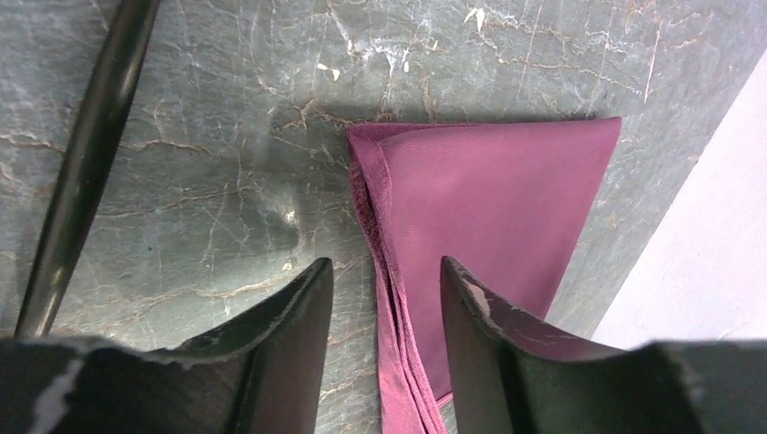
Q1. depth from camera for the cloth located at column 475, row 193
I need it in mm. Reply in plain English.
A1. In camera coordinates, the cloth has a depth of 198mm.

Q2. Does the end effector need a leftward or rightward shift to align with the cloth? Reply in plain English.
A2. In this image, the cloth sits on the gripper's right.

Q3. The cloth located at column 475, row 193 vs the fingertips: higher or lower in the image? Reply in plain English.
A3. The cloth located at column 475, row 193 is higher in the image.

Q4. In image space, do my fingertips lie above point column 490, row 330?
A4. Yes.

